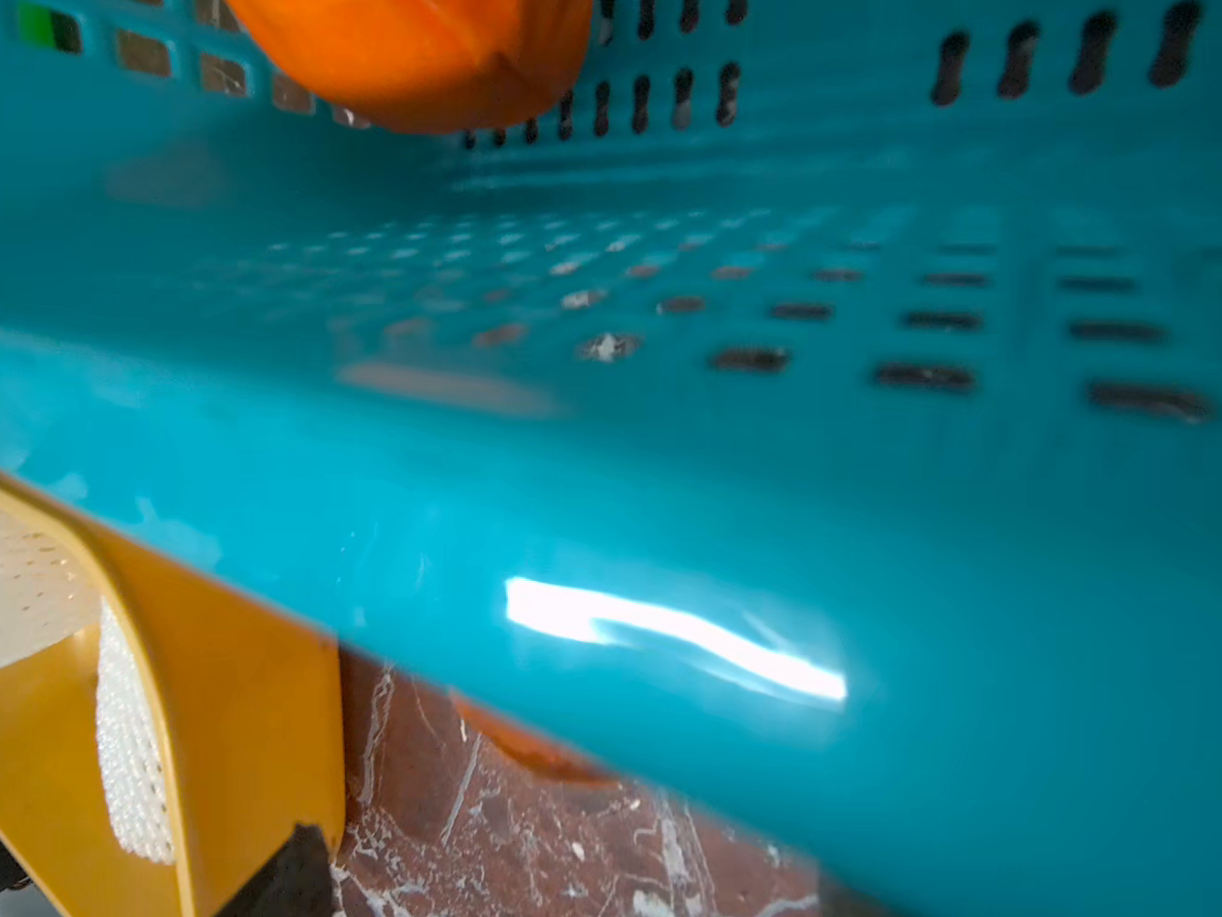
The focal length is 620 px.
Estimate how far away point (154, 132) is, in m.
0.116
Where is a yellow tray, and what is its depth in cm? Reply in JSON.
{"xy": [237, 669], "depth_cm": 17.6}
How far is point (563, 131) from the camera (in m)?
0.133
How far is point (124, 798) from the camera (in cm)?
24.2
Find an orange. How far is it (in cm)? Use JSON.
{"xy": [445, 41], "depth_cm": 8.7}
